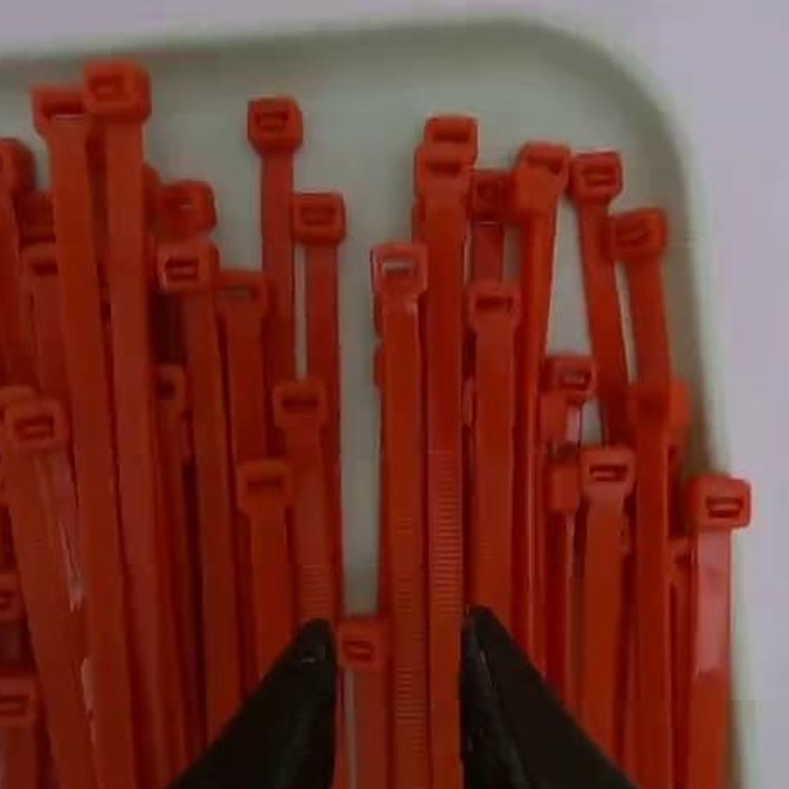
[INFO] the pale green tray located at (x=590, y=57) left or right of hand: right
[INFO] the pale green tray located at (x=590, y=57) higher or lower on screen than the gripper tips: higher
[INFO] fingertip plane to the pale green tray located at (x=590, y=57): 63 mm
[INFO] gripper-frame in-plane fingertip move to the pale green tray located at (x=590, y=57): 34 mm to the right, 77 mm up
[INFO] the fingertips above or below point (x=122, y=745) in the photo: above
